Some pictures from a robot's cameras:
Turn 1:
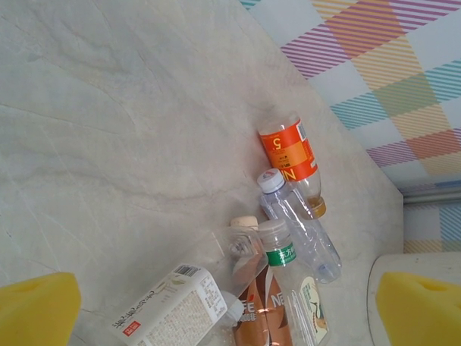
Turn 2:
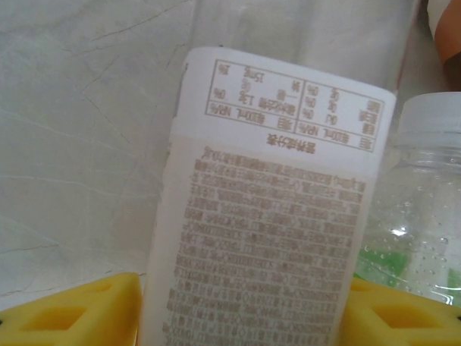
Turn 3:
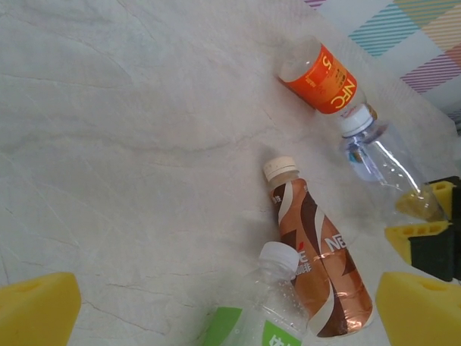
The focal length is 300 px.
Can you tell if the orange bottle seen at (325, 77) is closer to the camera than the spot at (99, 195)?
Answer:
No.
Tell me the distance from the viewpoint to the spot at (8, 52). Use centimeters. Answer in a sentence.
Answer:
The spot at (8, 52) lies at roughly 20.9 cm from the camera.
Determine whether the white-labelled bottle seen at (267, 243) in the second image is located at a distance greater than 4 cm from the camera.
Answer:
Yes.
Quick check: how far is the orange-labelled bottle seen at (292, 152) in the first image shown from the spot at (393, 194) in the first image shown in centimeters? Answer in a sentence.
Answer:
As the crow flies, the orange-labelled bottle seen at (292, 152) in the first image shown to the spot at (393, 194) in the first image shown is 53.2 cm.
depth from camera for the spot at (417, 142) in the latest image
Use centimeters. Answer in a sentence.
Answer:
The spot at (417, 142) in the latest image appears at a camera distance of 57.1 cm.
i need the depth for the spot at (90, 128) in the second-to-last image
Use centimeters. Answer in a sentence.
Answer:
The spot at (90, 128) in the second-to-last image lies at roughly 11.7 cm from the camera.
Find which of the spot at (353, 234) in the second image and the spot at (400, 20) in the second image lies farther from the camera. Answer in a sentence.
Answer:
Out of the spot at (353, 234) in the second image and the spot at (400, 20) in the second image, the one further from the camera is the spot at (400, 20) in the second image.
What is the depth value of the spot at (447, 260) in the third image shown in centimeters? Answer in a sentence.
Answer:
The estimated depth of the spot at (447, 260) in the third image shown from the camera is 27.5 cm.
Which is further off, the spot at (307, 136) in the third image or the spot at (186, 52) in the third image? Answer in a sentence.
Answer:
Between the spot at (307, 136) in the third image and the spot at (186, 52) in the third image, the greater distance from the camera belongs to the spot at (307, 136) in the third image.
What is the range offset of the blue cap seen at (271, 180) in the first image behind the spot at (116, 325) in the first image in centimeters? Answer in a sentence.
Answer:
How much farther the blue cap seen at (271, 180) in the first image is than the spot at (116, 325) in the first image from the camera: 15.8 cm.
